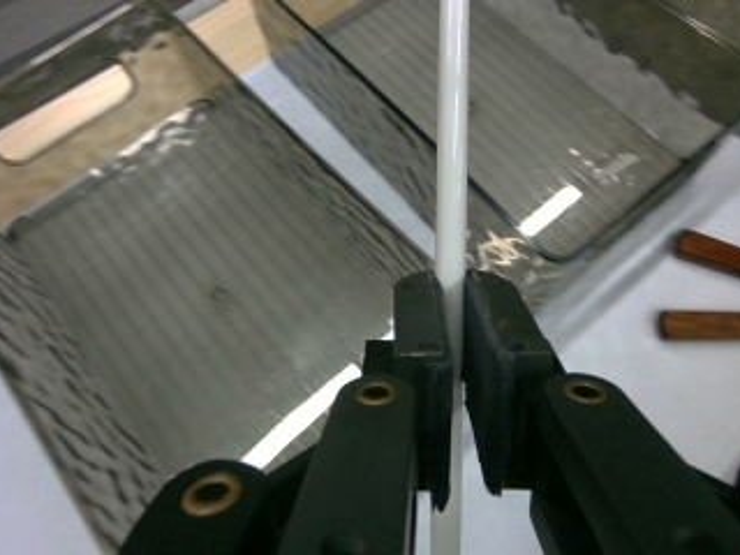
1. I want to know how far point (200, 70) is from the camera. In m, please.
Looks like 0.307 metres.
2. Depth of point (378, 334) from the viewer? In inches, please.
Approximately 10.6 inches.
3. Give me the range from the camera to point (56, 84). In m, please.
Depth: 0.280 metres.
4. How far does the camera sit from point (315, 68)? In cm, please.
29.1 centimetres.
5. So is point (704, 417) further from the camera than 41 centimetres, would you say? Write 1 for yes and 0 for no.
0
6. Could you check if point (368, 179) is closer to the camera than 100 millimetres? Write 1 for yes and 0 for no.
0
